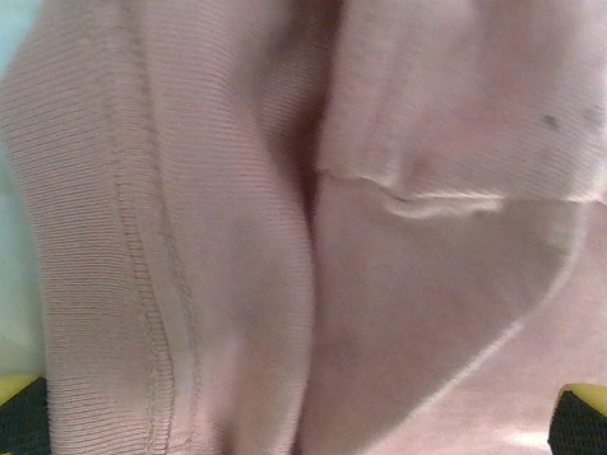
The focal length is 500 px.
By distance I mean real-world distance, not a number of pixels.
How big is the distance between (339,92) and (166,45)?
3.1 centimetres

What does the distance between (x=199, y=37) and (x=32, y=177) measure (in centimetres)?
3.8

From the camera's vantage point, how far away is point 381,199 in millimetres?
97

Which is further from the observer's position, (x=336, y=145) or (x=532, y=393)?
(x=532, y=393)

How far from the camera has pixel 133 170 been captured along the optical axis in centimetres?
8.7

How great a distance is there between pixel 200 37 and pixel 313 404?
0.248 ft

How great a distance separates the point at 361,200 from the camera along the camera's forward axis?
97mm

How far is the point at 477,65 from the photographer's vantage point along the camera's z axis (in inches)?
3.74

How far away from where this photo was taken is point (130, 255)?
89mm

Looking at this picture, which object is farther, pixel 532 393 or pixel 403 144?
pixel 532 393

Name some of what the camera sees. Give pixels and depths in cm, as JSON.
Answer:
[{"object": "ribbed hem", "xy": [142, 296], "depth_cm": 9.1}]

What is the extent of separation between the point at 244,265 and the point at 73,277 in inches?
1.21

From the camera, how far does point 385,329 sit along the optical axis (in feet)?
0.33

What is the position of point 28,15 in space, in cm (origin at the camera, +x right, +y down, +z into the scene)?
(-4.7, -3.6, 8.3)

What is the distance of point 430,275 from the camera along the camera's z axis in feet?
0.32

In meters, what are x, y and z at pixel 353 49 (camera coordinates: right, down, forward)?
(0.009, -0.032, 0.090)

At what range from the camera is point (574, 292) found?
12.9cm
